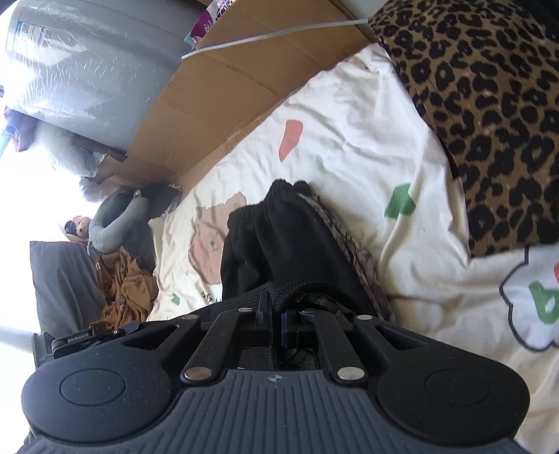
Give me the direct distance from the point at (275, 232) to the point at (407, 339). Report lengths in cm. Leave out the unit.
25.5
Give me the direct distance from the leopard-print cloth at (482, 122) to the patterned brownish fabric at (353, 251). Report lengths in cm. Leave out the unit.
17.0
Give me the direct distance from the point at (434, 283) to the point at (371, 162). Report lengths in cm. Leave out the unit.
15.3
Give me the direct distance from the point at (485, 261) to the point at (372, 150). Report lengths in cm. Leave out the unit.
17.9
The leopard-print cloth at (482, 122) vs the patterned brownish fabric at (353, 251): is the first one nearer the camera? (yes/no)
yes
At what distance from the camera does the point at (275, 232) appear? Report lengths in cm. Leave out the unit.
31.8
